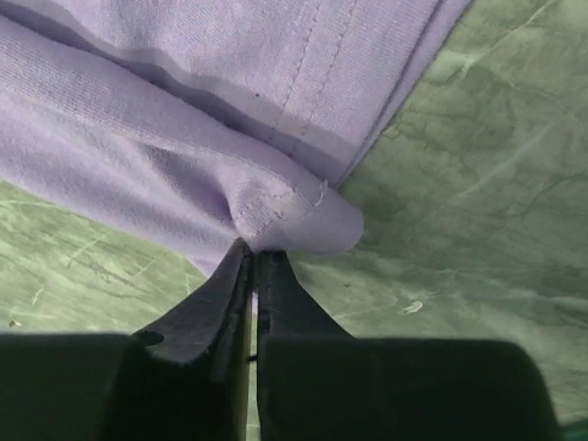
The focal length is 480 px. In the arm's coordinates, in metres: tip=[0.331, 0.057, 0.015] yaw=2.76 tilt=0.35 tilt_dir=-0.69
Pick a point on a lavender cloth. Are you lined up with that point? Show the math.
Lavender cloth: pixel (173, 67)
Where the gripper would land: (263, 241)
Error right in the image: about -0.020 m
Error up in the image: about 0.060 m
Image right, in the arm's axes = (cos(yaw), sin(yaw)) = (cos(2.76), sin(2.76)) = (-0.928, 0.372)
Image up, in the arm's axes = (-sin(yaw), cos(yaw)) = (-0.372, -0.928)
Move = error right * image right + error up * image up = -0.020 * (-0.928, 0.372) + 0.060 * (-0.372, -0.928) = (-0.004, -0.063) m
New position = tip + move = (0.331, 0.057) + (-0.004, -0.063) = (0.327, -0.006) m
Distance to move = sqrt((-0.004)^2 + (-0.063)^2) = 0.063 m
Lined up (within 0.02 m)? 0.063 >= 0.02, so no
